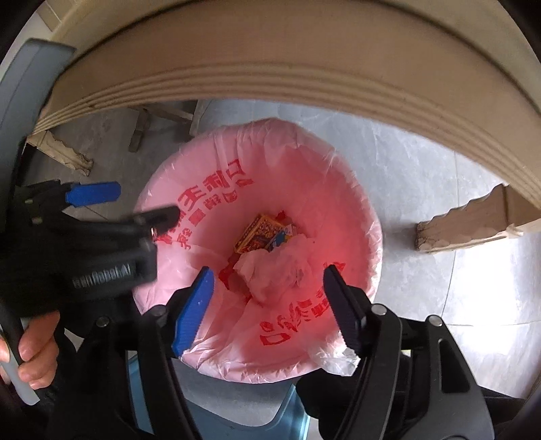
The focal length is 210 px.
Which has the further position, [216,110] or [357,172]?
[216,110]

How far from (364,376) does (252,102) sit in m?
0.636

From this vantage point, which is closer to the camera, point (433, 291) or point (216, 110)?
point (433, 291)

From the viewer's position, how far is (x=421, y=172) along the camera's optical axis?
0.438m

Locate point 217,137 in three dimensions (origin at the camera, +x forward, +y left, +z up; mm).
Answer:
(205, 57, 85)

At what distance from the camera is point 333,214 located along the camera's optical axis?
0.219 m

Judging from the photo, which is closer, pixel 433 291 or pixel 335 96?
pixel 335 96

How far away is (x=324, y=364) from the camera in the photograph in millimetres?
139

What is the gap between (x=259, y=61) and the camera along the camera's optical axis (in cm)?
8.5

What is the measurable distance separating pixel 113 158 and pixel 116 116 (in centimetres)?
24.2

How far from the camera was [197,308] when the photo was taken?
0.092 meters

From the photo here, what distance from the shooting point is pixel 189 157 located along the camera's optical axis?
0.213 meters

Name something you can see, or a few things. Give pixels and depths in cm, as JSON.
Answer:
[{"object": "small printed carton", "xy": [260, 234], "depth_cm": 38.8}]

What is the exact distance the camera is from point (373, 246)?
0.163 m

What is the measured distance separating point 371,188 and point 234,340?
1.377 ft

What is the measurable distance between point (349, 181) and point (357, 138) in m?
0.378

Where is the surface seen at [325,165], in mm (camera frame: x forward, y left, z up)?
(188, -51, 49)

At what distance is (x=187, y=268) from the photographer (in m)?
0.277
